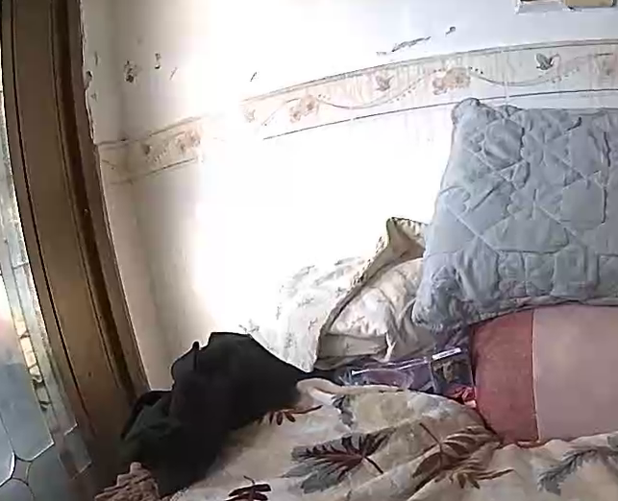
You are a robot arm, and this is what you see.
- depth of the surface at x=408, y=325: 85.8cm.
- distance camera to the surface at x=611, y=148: 81.9cm.
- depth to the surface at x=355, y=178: 115.9cm.
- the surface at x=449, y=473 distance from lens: 68.6cm.
